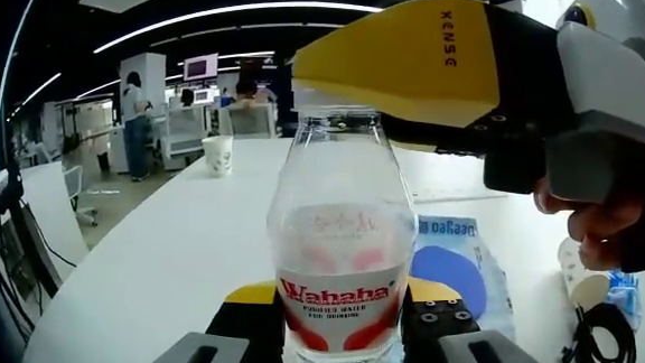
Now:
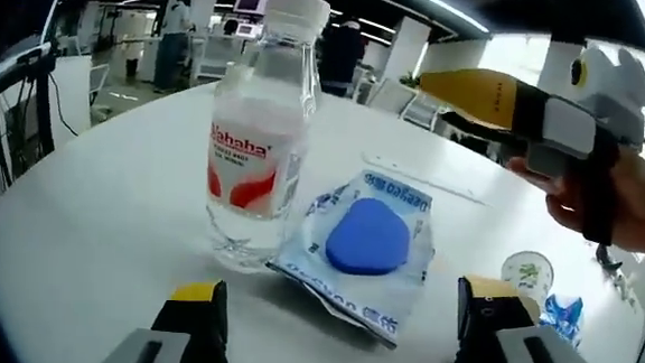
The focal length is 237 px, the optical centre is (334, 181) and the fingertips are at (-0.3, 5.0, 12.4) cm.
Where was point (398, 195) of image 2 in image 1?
[444, 231]
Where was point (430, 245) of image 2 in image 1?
[498, 268]
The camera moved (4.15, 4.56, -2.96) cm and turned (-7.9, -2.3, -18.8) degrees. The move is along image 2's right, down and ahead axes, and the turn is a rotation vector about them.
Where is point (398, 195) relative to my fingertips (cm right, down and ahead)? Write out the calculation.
Match in image 1: (444, 231)
Lens distortion: too large to triangulate
Depth by eye ≈ 29.4 cm
Right of the camera ≈ 8.1 cm
Down from the camera ≈ 1.8 cm
Offset = (right, down, depth) - fingertips = (8.1, 1.8, 29.4) - (-0.3, 5.0, 12.4) = (8.4, -3.2, 17.0) cm
Between the fingers? no
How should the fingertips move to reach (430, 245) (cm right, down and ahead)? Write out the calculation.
Match in image 1: (498, 268)
Lens distortion: too large to triangulate
Depth by eye ≈ 22.7 cm
Right of the camera ≈ 10.0 cm
Down from the camera ≈ 6.7 cm
Offset = (right, down, depth) - fingertips = (10.0, 6.7, 22.7) - (-0.3, 5.0, 12.4) = (10.3, 1.7, 10.3) cm
Between the fingers? no
